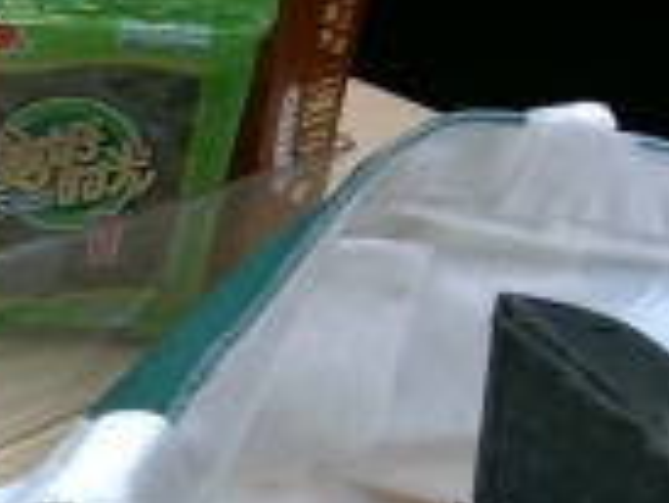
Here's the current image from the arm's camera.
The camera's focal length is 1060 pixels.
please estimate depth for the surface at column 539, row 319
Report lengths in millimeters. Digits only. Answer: 102
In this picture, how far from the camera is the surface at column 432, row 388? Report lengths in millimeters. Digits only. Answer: 293
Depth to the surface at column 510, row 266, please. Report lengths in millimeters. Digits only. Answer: 289
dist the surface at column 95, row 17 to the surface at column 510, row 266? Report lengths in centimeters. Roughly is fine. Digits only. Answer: 14
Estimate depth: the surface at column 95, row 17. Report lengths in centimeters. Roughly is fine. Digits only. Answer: 31
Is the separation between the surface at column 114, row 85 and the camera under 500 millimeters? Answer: Yes.
